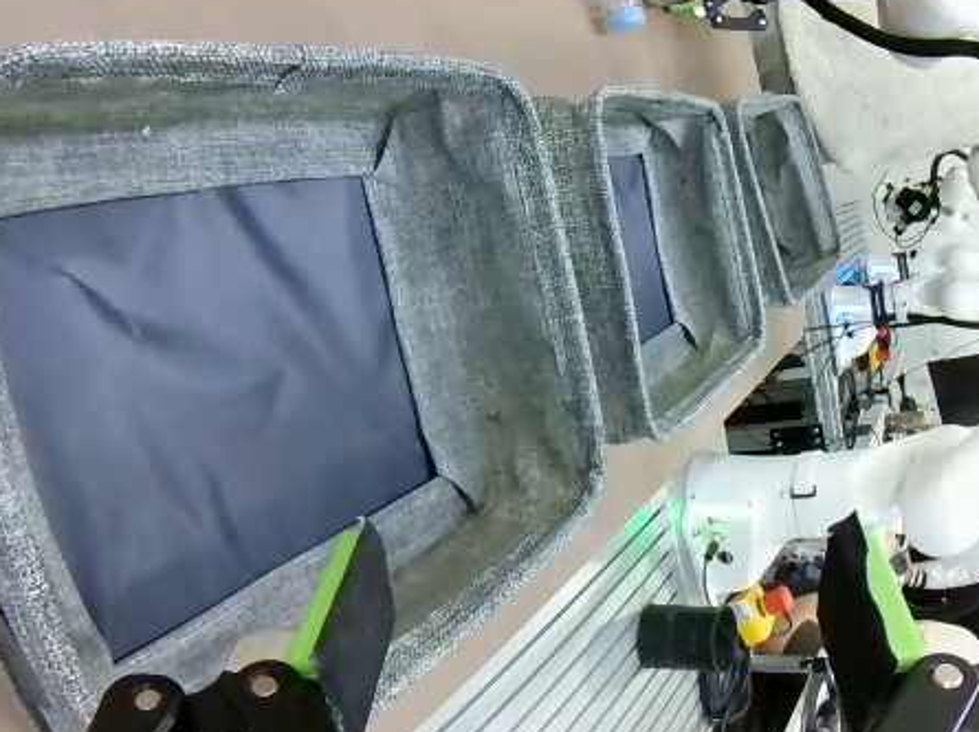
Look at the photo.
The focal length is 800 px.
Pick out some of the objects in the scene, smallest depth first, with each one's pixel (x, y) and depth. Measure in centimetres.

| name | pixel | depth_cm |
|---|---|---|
| gray fabric basket | [656, 387] | 63.3 |
| black cylindrical container | [667, 636] | 89.7 |
| gray fabric basket | [795, 236] | 100.9 |
| yellow and red object | [757, 610] | 107.1 |

